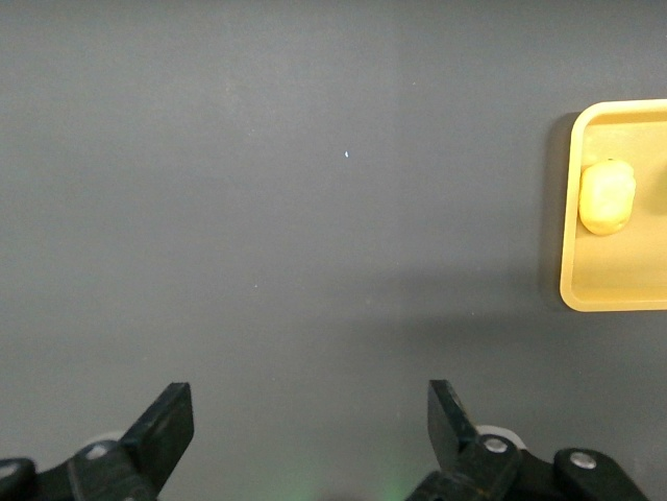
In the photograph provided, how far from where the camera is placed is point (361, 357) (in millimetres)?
596

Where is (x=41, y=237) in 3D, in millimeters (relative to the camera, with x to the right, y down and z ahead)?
(-421, -25, 570)

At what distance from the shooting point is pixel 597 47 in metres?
0.484

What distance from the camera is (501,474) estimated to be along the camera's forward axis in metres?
0.094

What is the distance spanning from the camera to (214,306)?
23.04 inches

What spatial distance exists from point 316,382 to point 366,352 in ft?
0.297

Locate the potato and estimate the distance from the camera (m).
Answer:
(607, 196), 0.482 m

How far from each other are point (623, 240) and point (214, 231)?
55.5cm

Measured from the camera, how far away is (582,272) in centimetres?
54.9

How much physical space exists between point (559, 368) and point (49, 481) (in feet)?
2.096

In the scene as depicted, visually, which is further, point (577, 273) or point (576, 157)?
point (577, 273)

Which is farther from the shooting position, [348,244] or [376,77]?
[348,244]

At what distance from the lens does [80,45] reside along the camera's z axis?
506 millimetres

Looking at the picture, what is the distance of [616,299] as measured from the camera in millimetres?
548

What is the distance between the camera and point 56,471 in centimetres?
10.7

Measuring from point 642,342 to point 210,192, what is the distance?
646 mm

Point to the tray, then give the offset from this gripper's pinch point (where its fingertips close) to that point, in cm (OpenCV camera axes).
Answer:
(571,209), offset (31.1, -12.1, 34.9)

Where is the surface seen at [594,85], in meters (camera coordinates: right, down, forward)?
(0.319, -0.210, 0.495)

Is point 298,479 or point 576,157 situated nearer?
point 576,157
